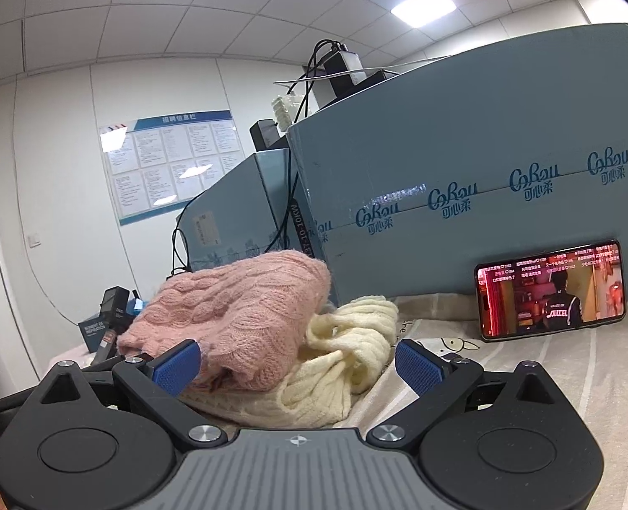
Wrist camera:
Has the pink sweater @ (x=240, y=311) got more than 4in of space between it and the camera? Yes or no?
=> Yes.
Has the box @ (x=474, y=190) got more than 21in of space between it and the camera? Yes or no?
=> No.
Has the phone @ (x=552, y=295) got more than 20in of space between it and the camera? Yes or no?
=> No.
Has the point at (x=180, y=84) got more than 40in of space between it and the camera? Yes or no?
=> Yes.
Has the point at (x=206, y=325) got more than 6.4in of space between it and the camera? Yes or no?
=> Yes.
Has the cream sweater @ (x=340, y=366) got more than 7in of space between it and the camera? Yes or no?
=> Yes.
